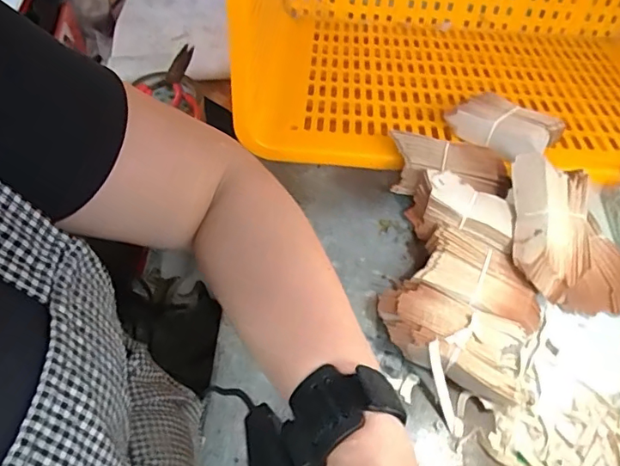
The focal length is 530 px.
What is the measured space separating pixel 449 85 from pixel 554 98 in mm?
141

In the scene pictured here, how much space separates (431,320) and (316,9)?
1.953ft

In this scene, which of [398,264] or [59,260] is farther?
[398,264]

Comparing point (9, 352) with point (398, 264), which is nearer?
point (9, 352)

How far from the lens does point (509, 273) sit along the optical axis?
50.8 centimetres

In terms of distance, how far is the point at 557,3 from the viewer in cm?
83.4

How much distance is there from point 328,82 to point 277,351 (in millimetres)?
515

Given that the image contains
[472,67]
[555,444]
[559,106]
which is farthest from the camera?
[472,67]

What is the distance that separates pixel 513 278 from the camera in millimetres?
506

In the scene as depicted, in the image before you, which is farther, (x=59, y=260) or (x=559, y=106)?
(x=559, y=106)

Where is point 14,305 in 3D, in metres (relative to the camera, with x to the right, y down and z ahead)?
(-0.113, 0.028, 0.201)

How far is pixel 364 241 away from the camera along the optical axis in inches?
22.30

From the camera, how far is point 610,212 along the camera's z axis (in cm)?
60.0

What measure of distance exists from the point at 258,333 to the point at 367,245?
0.284 meters

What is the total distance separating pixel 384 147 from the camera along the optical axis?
0.615m

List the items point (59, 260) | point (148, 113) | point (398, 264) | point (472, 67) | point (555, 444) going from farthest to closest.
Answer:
point (472, 67) > point (398, 264) > point (555, 444) > point (148, 113) > point (59, 260)

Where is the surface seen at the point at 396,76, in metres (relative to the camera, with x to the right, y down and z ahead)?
(0.120, -0.217, 0.735)

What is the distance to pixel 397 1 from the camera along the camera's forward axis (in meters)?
0.844

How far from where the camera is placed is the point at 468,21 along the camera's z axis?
85.7 cm

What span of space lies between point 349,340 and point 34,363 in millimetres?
143

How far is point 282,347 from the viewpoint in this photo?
0.924ft

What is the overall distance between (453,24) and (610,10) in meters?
0.240

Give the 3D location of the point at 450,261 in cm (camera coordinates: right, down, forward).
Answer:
(13.5, 2.8, 50.6)
